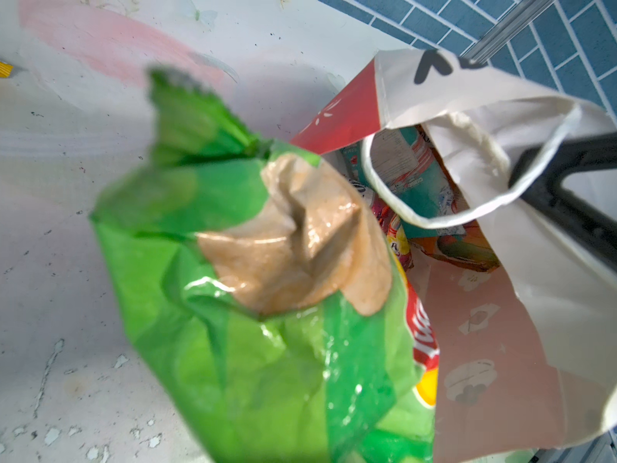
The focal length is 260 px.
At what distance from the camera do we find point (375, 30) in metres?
0.517

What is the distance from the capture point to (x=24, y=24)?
0.719 feet

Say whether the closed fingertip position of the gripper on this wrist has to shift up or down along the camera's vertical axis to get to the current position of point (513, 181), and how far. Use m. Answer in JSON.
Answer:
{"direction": "up", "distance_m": 0.074}

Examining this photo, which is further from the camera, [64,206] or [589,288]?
[64,206]

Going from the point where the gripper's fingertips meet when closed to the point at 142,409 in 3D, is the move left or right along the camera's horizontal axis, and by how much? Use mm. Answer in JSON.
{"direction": "left", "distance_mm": 116}

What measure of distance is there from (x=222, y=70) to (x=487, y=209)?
0.312 metres

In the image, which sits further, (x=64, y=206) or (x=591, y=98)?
(x=591, y=98)

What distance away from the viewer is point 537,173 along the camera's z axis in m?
0.087

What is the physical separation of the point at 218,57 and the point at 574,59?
667mm

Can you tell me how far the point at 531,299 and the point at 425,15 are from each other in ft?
2.061

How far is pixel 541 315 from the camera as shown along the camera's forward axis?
0.103 meters

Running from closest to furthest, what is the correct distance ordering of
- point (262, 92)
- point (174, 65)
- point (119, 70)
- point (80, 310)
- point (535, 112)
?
1. point (535, 112)
2. point (80, 310)
3. point (119, 70)
4. point (174, 65)
5. point (262, 92)

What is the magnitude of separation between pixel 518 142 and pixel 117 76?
0.306 metres

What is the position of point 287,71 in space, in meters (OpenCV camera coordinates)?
(-0.029, -0.196, 0.361)

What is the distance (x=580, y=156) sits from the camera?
0.080 metres

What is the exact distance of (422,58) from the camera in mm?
106

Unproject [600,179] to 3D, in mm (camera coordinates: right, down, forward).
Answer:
(83, -13, 79)

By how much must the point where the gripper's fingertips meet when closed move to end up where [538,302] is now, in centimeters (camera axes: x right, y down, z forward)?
(9.3, -3.3, 1.2)

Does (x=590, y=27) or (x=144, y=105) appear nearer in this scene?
(x=144, y=105)

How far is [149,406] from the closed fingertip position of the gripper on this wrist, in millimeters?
154

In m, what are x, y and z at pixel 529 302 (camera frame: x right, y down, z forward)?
(0.087, 0.027, 0.104)

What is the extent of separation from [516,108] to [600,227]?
4.2 centimetres

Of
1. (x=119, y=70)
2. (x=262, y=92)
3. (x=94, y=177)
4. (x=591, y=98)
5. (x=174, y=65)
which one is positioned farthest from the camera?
(x=591, y=98)

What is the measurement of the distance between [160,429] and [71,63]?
289 millimetres

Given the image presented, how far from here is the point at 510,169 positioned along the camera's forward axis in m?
0.094

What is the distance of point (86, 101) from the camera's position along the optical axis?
0.223m

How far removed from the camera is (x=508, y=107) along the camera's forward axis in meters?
0.091
